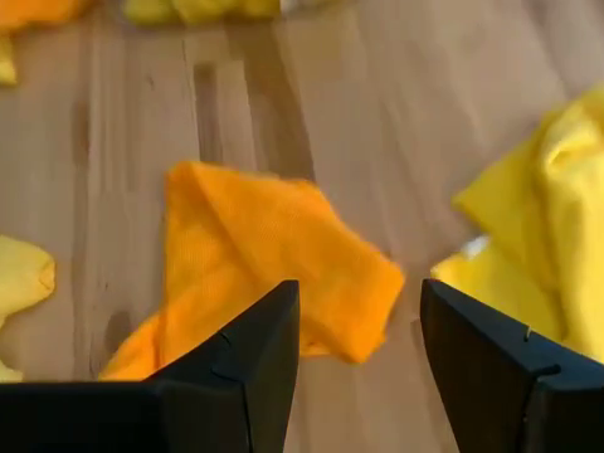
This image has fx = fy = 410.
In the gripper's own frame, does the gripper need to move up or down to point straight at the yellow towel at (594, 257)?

down

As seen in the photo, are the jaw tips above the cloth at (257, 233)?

No

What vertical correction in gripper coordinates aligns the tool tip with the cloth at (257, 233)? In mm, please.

43 down

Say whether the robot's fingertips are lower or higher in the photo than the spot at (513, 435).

Higher

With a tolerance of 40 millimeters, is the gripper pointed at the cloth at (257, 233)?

No

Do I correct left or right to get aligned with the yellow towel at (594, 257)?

right

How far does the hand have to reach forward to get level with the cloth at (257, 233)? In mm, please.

156

